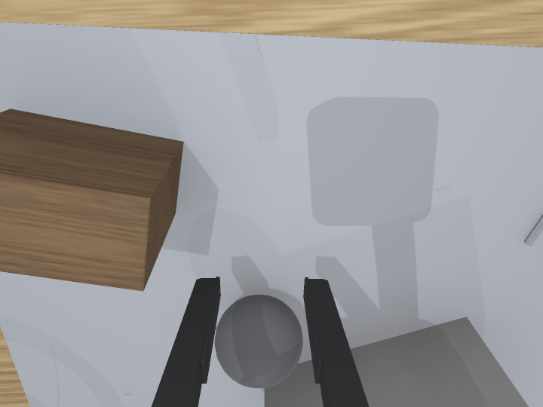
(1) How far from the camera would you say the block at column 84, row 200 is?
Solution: 9.3 cm
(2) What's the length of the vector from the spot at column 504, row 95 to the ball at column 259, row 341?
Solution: 12.4 cm
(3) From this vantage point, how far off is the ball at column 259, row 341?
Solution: 13.9 cm
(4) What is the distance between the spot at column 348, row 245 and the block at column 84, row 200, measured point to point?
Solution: 10.4 cm
